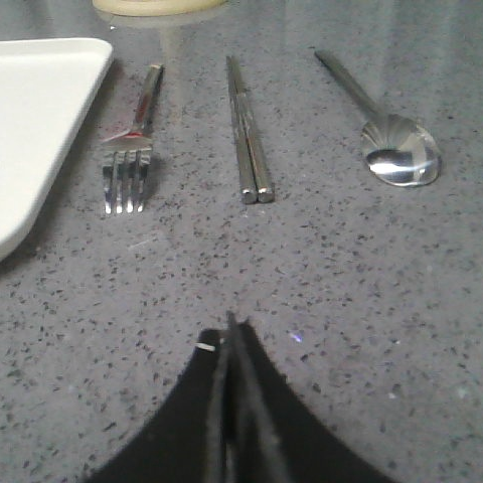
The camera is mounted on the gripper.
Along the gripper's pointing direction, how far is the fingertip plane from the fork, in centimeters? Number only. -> 14.2
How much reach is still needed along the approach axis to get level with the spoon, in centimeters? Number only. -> 14.6
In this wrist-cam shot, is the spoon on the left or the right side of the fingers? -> right
